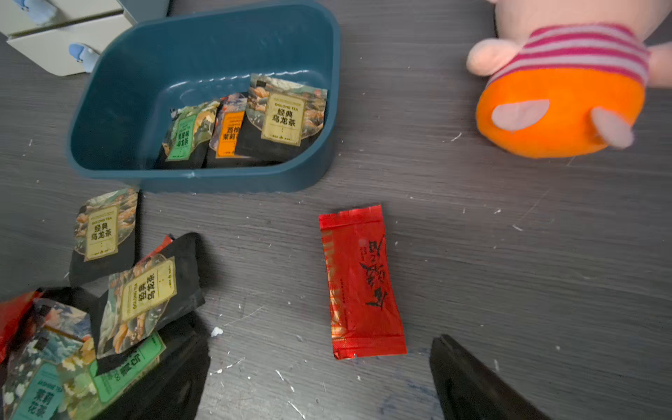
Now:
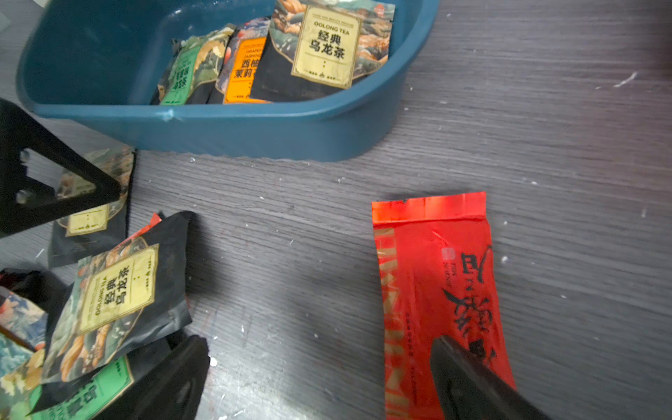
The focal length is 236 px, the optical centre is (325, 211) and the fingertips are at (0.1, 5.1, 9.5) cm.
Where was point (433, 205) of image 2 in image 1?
[353, 214]
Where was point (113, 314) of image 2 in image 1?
[147, 306]
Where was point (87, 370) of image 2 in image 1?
[134, 342]
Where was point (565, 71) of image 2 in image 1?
[427, 131]
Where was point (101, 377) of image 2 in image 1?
[142, 348]
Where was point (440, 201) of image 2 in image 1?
[357, 211]
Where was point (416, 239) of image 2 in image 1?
[345, 235]
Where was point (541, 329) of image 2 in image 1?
[414, 280]
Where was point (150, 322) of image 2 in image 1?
[176, 306]
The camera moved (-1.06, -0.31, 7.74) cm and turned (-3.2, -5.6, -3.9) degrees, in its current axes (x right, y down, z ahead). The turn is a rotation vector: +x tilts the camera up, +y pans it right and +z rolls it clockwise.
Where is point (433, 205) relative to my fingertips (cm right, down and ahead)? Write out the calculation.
Same point in image 1: (353, 214)
Lens distortion: small
Without the rotation = (353, 214) rotated by (3.2, 5.6, 3.9) degrees = (377, 203)
Shift in x = 377 - 433 = -56 px
Pixels from centre = 377 - 325 = 52 px
Depth = (focal length · move right - pixels from centre · move ahead) / shift = (236 · (-1.06) - 52 · 7.74) / (-56) = (-250.16 - 402.48) / (-56) = -652.64 / (-56) = 11.7 cm
Right of the camera = (x - centre x) · depth / focal length = (433 - 325) · 11.7 / 236 = 5.4 cm
Down from the camera = (y - centre y) · depth / focal length = (205 - 211) · 11.7 / 236 = -0.3 cm
From the fingertips = (right, down, depth) - fingertips = (5.4, -0.3, 11.7) - (0.1, 5.1, 9.5) = (5.3, -5.4, 2.2) cm
Between the fingers? no
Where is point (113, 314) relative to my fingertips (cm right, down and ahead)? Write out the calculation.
Same point in image 1: (147, 306)
Lens distortion: small
Without the rotation = (147, 306) rotated by (3.2, 5.6, 3.9) degrees = (179, 275)
Shift in x = 179 - 113 = 66 px
Pixels from centre = 179 - 325 = -146 px
Depth = (focal length · move right - pixels from centre · move ahead) / shift = (236 · (-1.06) - (-146) · 7.74) / 66 = (-250.16 - (-1130.04)) / 66 = 879.88 / 66 = 13.3 cm
Right of the camera ≈ -12.0 cm
Down from the camera ≈ 5.5 cm
From the fingertips = (right, down, depth) - fingertips = (-12.0, 5.5, 13.3) - (0.1, 5.1, 9.5) = (-12.1, 0.4, 3.8) cm
Between the fingers? no
